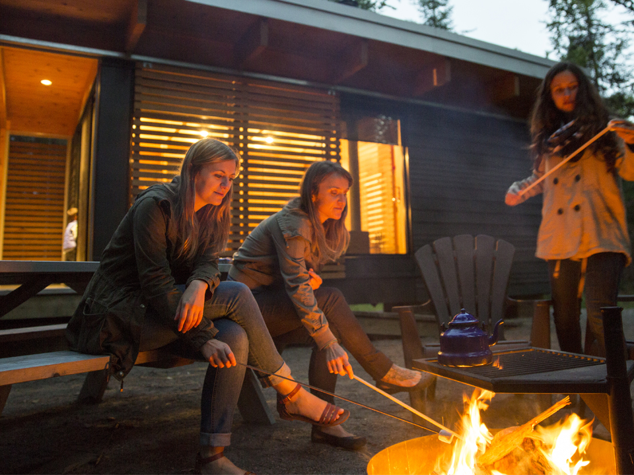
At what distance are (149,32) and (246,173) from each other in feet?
5.44

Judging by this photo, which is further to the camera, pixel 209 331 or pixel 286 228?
pixel 286 228

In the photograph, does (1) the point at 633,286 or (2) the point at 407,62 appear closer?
(2) the point at 407,62

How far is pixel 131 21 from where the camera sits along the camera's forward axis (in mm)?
4513

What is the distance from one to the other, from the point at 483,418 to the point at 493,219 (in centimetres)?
484

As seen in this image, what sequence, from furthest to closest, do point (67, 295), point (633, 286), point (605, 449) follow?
point (633, 286)
point (67, 295)
point (605, 449)

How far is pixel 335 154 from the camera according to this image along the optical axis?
577cm

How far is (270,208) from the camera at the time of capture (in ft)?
17.8

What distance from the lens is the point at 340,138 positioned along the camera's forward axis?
5818 millimetres

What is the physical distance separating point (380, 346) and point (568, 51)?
1439 centimetres

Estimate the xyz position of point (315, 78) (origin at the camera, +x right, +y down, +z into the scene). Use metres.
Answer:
(-0.01, -1.90, 5.74)

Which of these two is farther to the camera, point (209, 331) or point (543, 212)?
point (543, 212)

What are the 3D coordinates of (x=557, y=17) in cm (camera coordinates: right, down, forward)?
(801, -735, 1552)

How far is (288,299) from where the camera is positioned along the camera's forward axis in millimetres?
2366

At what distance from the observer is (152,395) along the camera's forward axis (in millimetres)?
3376

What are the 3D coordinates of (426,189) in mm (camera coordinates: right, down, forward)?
(1483, -645, 6385)

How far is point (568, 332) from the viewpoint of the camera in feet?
7.81

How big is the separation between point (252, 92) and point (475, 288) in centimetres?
351

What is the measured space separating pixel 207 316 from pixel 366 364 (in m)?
0.82

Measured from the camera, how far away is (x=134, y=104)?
16.3ft

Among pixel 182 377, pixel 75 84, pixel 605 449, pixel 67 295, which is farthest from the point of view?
pixel 75 84

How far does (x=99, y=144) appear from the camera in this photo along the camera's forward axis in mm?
4866

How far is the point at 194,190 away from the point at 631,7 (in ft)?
45.4
